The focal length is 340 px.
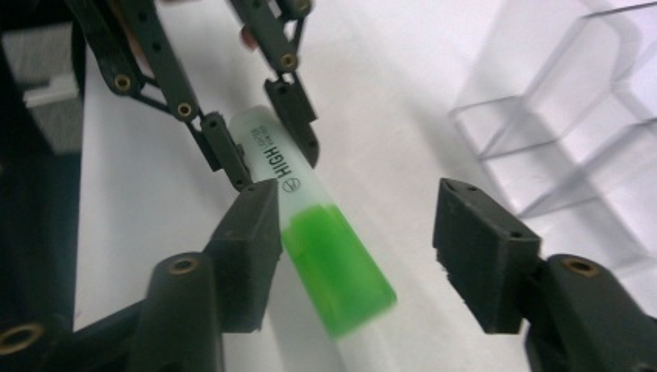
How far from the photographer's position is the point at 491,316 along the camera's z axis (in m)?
0.074

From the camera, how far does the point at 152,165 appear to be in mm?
201

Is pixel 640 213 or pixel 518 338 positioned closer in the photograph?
pixel 518 338

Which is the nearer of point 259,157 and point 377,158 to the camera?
point 259,157

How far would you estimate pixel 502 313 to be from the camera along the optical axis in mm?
73

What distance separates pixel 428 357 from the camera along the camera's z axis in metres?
0.151

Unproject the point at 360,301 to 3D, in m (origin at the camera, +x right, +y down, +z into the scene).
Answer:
(0.010, 0.036, 0.104)

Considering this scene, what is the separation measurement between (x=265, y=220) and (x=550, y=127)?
0.703 ft

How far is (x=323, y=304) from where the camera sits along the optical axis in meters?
0.107

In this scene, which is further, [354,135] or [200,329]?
[354,135]

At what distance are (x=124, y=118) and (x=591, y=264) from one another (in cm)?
24.6

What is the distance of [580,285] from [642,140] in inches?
3.47

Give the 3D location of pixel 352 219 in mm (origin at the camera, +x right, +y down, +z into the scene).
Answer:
(13, 18, 185)

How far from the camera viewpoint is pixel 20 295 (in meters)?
0.181

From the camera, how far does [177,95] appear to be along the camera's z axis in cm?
12.6

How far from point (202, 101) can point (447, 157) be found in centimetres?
16.4

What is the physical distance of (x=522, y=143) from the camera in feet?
0.695

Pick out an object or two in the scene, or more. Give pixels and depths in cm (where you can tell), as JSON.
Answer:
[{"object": "highlighter", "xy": [333, 272], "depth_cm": 10.9}, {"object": "organizer", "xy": [574, 117]}]
